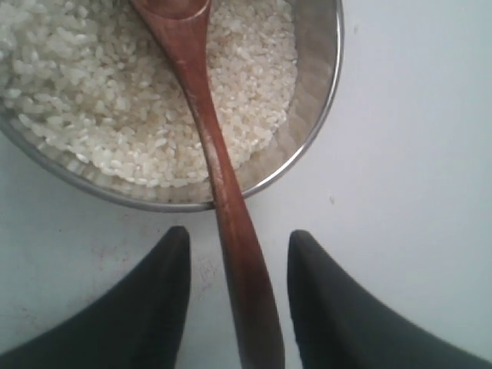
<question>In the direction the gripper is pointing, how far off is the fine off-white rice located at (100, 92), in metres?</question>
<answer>0.031 m.</answer>
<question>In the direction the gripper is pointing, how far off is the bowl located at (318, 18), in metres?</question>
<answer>0.074 m.</answer>
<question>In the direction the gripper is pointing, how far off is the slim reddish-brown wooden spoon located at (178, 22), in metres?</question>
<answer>0.044 m.</answer>
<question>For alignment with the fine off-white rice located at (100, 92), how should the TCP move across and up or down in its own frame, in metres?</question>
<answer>Left: 0.049 m / up: 0.050 m.</answer>
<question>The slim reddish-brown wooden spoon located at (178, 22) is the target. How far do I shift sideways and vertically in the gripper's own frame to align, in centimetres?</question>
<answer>Left: 2.3 cm / up: 7.3 cm.</answer>
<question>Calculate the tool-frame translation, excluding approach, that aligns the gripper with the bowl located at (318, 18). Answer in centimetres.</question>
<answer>Right: 3.3 cm / up: 7.5 cm.</answer>
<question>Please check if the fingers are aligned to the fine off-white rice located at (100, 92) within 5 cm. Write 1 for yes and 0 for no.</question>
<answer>0</answer>
